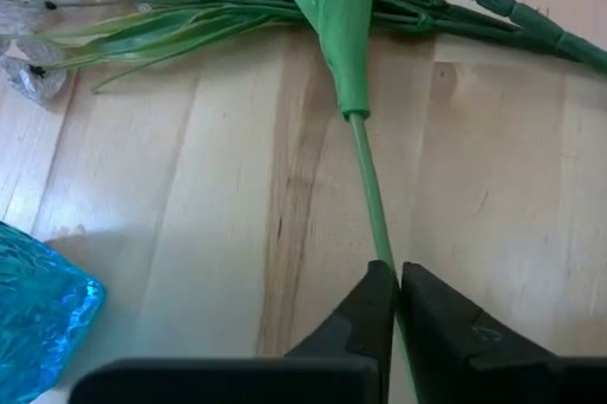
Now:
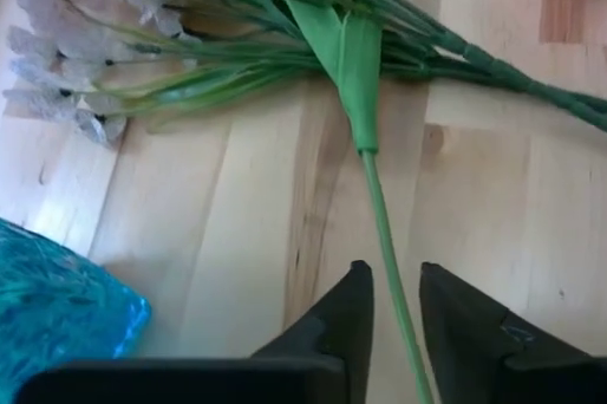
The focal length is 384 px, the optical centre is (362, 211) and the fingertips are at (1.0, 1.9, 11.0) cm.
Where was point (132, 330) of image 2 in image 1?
[81, 317]
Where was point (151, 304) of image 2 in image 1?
[106, 286]
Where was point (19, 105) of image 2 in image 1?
out of view
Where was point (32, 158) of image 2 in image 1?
out of view
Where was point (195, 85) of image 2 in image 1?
[149, 33]
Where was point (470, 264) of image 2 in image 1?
[491, 229]
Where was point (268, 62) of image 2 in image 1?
[235, 6]
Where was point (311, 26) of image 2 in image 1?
out of view
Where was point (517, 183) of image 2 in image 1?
[548, 152]
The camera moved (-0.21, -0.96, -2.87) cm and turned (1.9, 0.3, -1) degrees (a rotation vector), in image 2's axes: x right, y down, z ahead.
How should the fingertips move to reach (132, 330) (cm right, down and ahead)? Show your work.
Same point in image 1: (81, 317)
Lens distortion: small
Without the rotation = (81, 317) rotated by (-1.9, -0.3, 1) degrees = (73, 326)
Shift in x = 73 - 132 = -59 px
Pixels from centre = 73 - 362 = -289 px
Depth = (focal length · move right - pixels from centre · move ahead) / shift = (384 · (-0.21) - (-289) · (-2.87)) / (-59) = (-80.64 - 829.43) / (-59) = -910.07 / (-59) = 15.4 cm
Right of the camera = (x - centre x) · depth / focal length = (132 - 362) · 15.4 / 384 = -9.2 cm
Down from the camera = (y - centre y) · depth / focal length = (330 - 211) · 15.4 / 384 = 4.8 cm
From the fingertips = (right, down, depth) - fingertips = (-9.2, 4.8, 15.4) - (1.0, 1.9, 11.0) = (-10.2, 2.9, 4.4) cm
Between the fingers? no
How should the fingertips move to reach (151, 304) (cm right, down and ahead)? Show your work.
Same point in image 1: (106, 286)
Lens distortion: small
Without the rotation = (106, 286) rotated by (-1.9, -0.3, 1) degrees = (100, 295)
Shift in x = 100 - 151 = -51 px
Pixels from centre = 100 - 362 = -262 px
Depth = (focal length · move right - pixels from centre · move ahead) / shift = (384 · (-0.21) - (-262) · (-2.87)) / (-51) = (-80.64 - 751.94) / (-51) = -832.58 / (-51) = 16.3 cm
Right of the camera = (x - centre x) · depth / focal length = (151 - 362) · 16.3 / 384 = -9.0 cm
Down from the camera = (y - centre y) · depth / focal length = (304 - 211) · 16.3 / 384 = 3.9 cm
From the fingertips = (right, down, depth) - fingertips = (-9.0, 3.9, 16.3) - (1.0, 1.9, 11.0) = (-10.0, 2.0, 5.3) cm
Between the fingers? no
